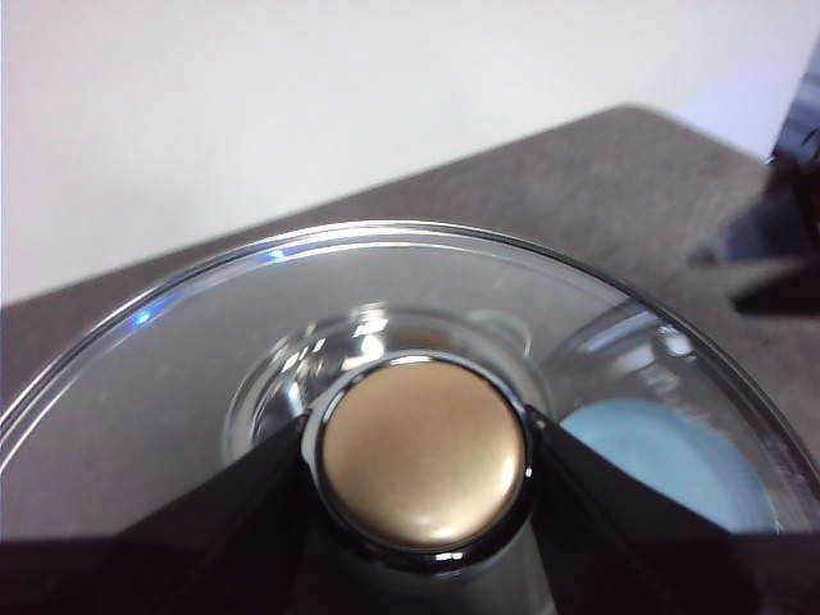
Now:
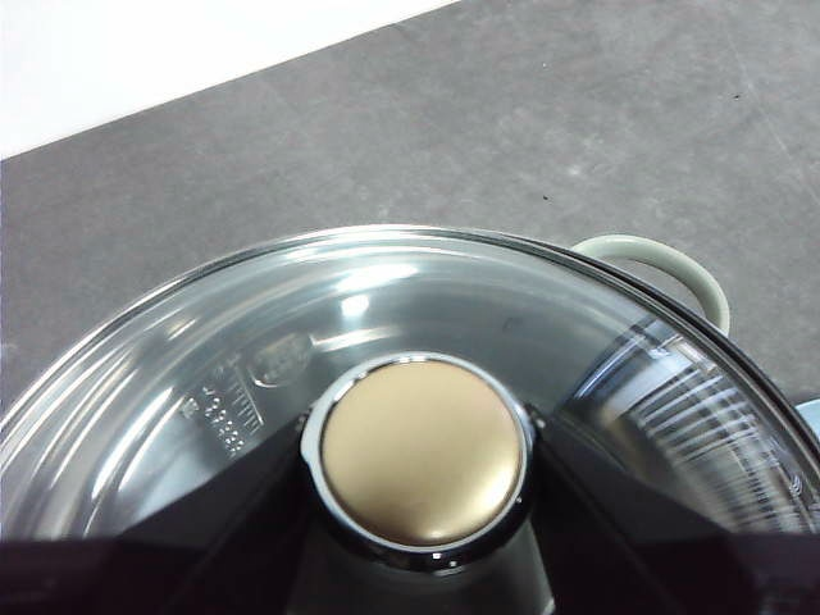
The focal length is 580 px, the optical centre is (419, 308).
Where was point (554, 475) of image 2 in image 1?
on the gripper
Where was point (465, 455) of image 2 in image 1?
moved
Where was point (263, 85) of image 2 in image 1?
[309, 217]
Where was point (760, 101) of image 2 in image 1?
[620, 237]
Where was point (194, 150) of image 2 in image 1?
hidden
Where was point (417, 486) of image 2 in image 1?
moved
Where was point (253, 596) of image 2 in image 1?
on the gripper
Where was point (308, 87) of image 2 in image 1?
[337, 220]
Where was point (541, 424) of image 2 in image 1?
on the gripper
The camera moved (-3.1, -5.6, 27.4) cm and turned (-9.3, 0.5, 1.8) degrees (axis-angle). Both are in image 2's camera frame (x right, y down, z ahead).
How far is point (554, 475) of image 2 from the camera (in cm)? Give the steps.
Match in image 1: it moves with the camera, so can't triangulate
Estimated depth ≈ 10.1 cm
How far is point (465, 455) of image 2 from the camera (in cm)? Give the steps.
Match in image 1: it moved, so can't triangulate
Estimated depth ≈ 9.9 cm
